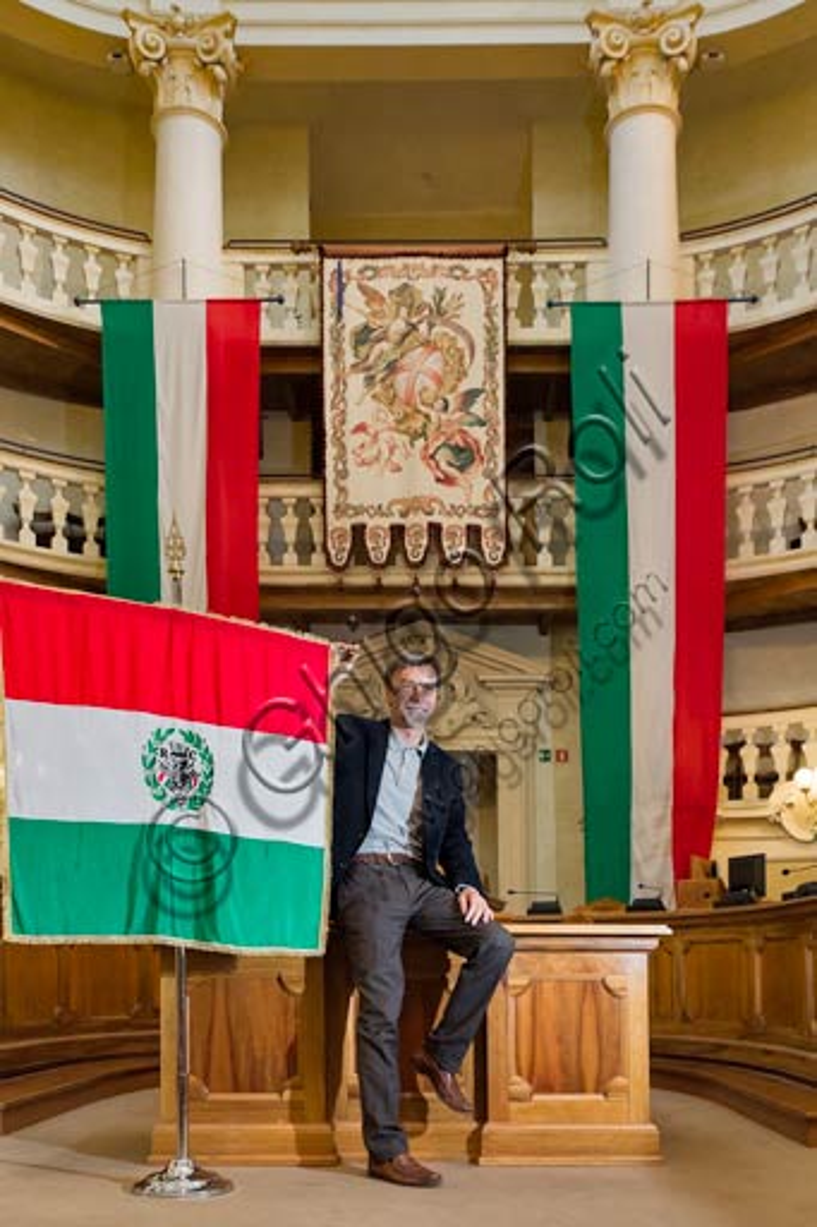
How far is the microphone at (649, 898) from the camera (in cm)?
1103.9
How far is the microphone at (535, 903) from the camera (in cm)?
1119.5
